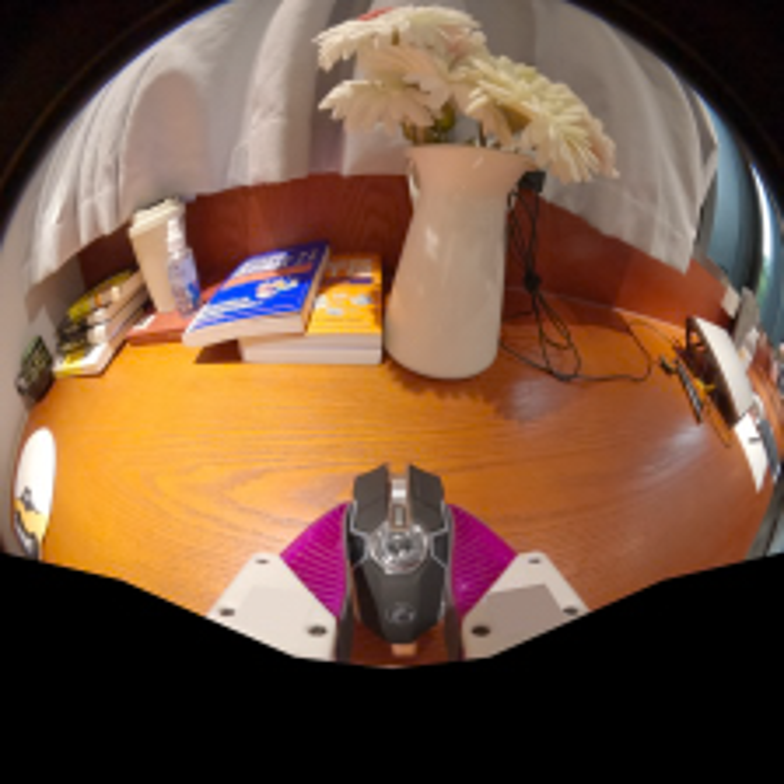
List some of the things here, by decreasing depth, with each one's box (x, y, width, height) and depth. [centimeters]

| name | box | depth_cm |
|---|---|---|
| black cable | [500, 175, 151, 207] | 40.3 |
| blue book | [182, 242, 147, 104] | 30.8 |
| yellow book | [238, 252, 144, 112] | 29.9 |
| clear plastic bottle | [168, 217, 32, 98] | 29.5 |
| white vase | [385, 144, 147, 234] | 26.6 |

